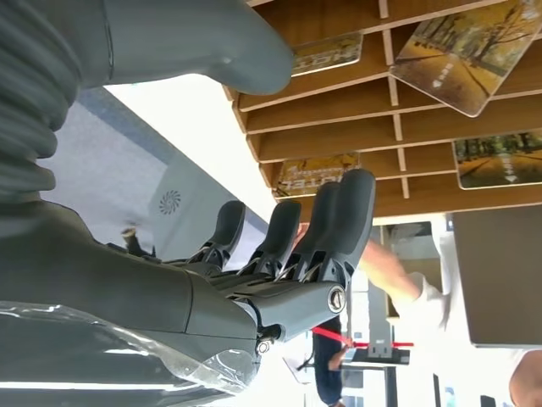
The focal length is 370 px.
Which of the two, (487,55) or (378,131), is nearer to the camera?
(487,55)

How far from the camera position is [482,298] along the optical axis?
311 mm

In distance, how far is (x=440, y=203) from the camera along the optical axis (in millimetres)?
255

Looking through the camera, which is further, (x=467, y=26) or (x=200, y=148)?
(x=200, y=148)

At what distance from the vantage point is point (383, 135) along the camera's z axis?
238mm

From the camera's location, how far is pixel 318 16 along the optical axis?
0.21 meters

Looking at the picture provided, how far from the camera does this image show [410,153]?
0.25m

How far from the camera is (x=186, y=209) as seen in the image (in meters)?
1.27

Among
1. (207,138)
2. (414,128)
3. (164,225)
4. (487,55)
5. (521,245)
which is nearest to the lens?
(487,55)

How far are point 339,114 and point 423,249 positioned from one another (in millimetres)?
3098

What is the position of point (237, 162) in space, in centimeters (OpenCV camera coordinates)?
(-4.4, -5.5, 49.6)

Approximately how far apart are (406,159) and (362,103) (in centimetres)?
5.3

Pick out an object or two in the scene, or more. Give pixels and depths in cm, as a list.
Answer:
- key card [465, 59]: 18.2 cm
- organizer [412, 127]: 23.1 cm

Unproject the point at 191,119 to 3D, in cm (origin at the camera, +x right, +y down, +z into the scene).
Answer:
(-8.7, -9.4, 41.4)

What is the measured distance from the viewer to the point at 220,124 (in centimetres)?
41.8

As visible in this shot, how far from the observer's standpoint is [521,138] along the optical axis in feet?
0.67

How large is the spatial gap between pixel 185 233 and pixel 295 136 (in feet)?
3.37

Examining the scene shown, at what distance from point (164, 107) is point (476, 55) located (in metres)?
0.31
